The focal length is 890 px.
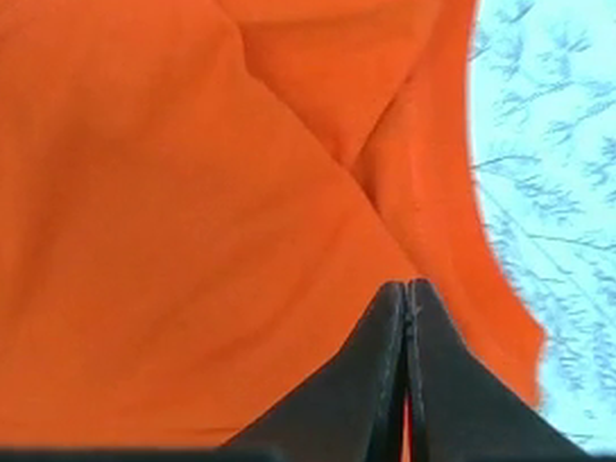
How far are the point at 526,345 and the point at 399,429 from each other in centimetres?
25.9

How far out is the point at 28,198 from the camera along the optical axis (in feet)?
0.950

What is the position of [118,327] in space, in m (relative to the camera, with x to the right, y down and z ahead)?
(-0.061, 0.031, 0.300)

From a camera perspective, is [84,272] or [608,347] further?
[608,347]

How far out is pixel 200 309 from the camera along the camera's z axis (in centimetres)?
30.3

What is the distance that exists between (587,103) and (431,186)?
7.5 cm

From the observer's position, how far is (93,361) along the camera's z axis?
301 millimetres

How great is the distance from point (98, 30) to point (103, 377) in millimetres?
111

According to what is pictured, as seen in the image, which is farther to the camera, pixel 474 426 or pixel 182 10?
pixel 182 10

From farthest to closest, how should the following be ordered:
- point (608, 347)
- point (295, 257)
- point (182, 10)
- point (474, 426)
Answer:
point (608, 347) → point (295, 257) → point (182, 10) → point (474, 426)

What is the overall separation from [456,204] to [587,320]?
0.079 meters

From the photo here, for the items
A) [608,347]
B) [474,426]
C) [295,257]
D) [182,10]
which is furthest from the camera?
[608,347]

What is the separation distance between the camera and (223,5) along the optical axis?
0.289 meters

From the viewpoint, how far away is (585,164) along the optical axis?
339 millimetres

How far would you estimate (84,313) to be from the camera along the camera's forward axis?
29.8cm

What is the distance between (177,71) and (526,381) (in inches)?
6.87

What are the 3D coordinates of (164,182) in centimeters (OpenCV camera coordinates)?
(-4.6, -1.6, 29.7)

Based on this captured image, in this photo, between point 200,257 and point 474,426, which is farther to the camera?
point 200,257

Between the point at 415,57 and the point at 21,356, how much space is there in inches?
6.39

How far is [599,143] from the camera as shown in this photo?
33.8 centimetres

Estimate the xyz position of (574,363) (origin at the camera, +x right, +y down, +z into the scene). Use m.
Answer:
(0.107, 0.053, 0.350)

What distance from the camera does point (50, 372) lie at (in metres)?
0.300

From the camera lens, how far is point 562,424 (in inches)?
13.91
